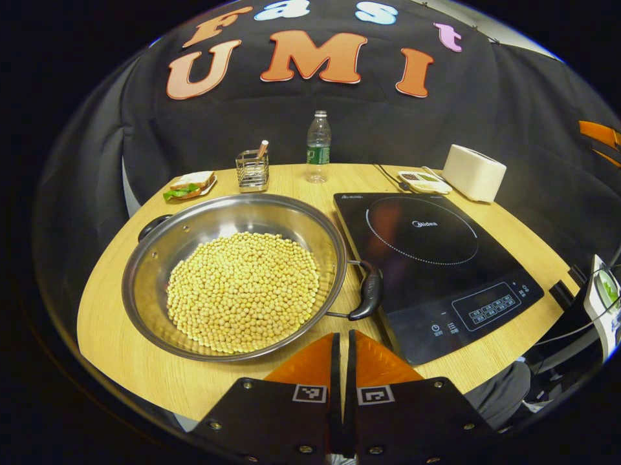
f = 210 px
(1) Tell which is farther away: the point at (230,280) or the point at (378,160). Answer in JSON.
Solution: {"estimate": "point at (378,160)"}
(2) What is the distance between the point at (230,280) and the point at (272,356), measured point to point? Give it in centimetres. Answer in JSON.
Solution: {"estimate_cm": 12.1}
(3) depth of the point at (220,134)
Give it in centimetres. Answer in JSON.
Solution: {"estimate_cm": 66.6}
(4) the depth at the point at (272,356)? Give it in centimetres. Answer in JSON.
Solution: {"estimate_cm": 17.3}
